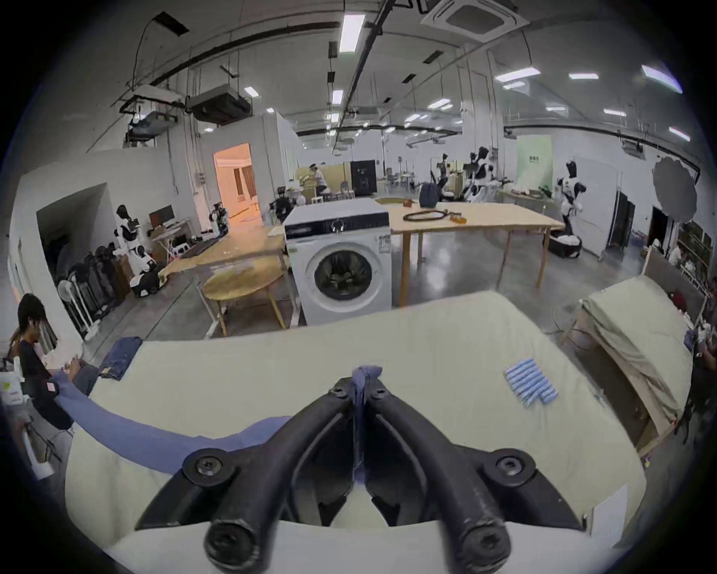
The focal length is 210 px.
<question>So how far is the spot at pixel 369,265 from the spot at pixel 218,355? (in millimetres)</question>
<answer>940</answer>
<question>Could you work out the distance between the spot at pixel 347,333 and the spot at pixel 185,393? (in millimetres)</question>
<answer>617</answer>
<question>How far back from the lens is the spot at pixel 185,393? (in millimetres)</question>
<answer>493</answer>
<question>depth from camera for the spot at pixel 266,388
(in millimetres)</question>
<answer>543</answer>
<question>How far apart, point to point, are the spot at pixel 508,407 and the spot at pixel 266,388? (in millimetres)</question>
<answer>675</answer>
